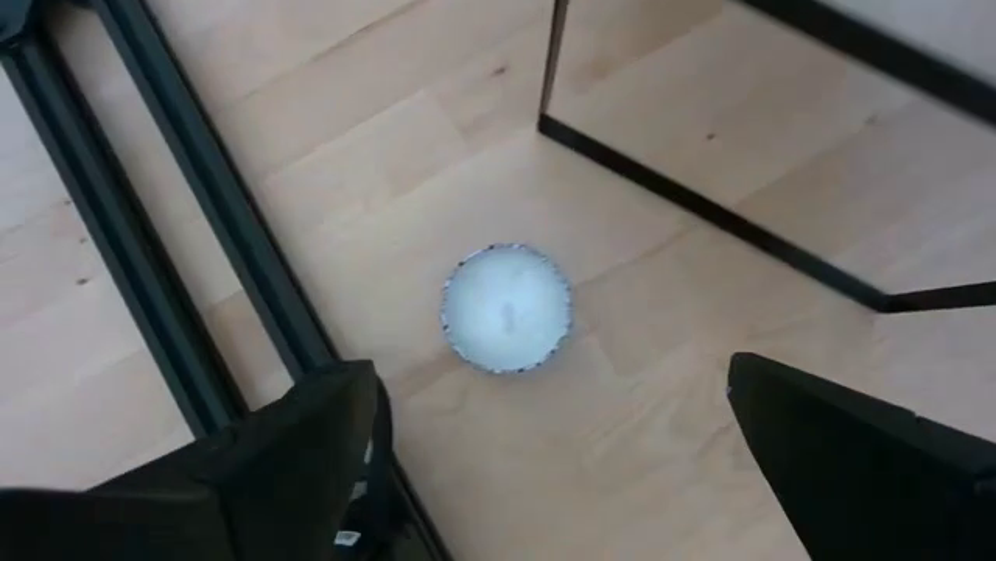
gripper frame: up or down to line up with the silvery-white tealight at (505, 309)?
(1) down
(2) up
(1) down
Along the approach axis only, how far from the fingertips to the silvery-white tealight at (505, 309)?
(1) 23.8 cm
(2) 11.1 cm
(2) 11.1 cm
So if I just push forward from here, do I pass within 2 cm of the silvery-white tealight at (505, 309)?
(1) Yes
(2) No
(2) No
